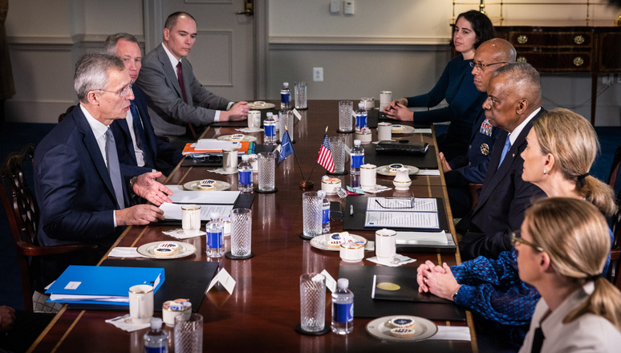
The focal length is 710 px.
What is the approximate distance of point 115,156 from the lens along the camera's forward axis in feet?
10.1

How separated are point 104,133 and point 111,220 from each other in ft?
1.59

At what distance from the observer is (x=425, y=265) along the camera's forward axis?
206 cm

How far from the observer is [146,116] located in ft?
13.5

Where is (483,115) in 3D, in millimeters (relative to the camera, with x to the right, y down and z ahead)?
(924, -328, 3770)

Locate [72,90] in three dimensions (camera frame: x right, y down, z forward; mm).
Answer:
(-2615, -948, 7754)

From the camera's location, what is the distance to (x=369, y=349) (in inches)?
65.3

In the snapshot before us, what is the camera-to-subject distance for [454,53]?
710cm

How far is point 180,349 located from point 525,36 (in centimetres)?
615

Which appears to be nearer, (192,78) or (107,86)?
(107,86)

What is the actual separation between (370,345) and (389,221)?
929 mm

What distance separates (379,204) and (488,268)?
0.71 m

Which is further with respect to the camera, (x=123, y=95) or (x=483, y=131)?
(x=483, y=131)

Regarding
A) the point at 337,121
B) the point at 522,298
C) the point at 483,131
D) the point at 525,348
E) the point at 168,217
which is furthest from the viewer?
the point at 337,121

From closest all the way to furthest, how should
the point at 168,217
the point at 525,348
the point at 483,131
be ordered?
1. the point at 525,348
2. the point at 168,217
3. the point at 483,131

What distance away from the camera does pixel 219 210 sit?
2.69 metres

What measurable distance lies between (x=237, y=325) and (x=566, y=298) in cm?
79

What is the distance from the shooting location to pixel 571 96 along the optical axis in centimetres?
768

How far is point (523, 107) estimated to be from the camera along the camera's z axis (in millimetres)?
2961

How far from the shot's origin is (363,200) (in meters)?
2.85

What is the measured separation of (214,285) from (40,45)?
646 cm

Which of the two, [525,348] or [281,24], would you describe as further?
[281,24]

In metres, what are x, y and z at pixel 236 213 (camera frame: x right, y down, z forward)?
(-0.23, 0.12, 2.22)
